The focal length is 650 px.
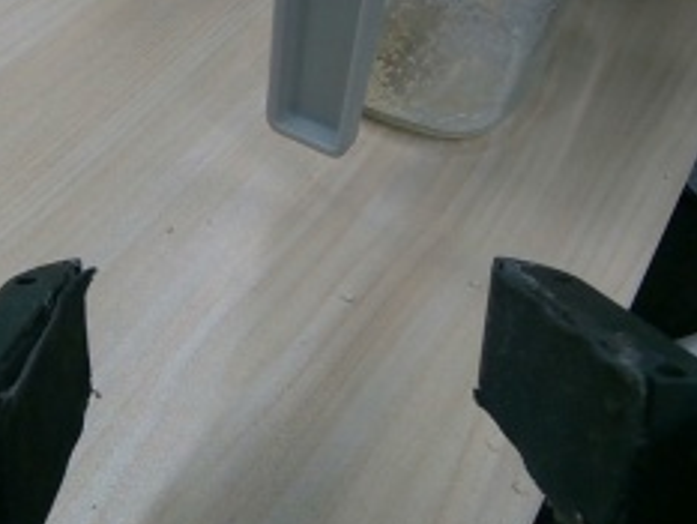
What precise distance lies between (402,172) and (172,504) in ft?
0.354

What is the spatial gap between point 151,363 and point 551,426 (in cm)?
9.1

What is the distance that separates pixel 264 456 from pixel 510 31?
11.7 centimetres

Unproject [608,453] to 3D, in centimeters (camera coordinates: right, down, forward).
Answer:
(2.8, 2.1, 7.8)

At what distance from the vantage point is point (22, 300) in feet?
0.254

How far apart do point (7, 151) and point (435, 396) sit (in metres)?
0.136

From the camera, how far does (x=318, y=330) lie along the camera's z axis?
6.13 inches

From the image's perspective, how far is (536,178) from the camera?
0.192m

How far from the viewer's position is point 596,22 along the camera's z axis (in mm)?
237

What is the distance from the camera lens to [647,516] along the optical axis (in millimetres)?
76

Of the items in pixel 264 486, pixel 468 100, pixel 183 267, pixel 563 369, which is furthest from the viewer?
pixel 468 100

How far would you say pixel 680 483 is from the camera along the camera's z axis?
0.075 meters

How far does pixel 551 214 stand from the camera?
0.185 meters

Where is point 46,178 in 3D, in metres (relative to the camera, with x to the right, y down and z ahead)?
(-0.085, -0.024, 0.172)

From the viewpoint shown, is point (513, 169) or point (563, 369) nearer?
point (563, 369)

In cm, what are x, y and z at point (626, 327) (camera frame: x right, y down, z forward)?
(3.2, 0.8, 8.3)

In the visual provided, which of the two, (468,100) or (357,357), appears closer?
(357,357)

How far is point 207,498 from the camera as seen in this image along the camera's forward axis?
0.427ft

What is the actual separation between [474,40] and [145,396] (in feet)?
0.384

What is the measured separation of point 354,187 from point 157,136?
0.197 ft

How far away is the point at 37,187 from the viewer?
17.0 centimetres

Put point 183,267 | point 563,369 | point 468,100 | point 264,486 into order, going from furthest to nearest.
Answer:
point 468,100 > point 183,267 > point 264,486 > point 563,369

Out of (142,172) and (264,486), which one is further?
(142,172)
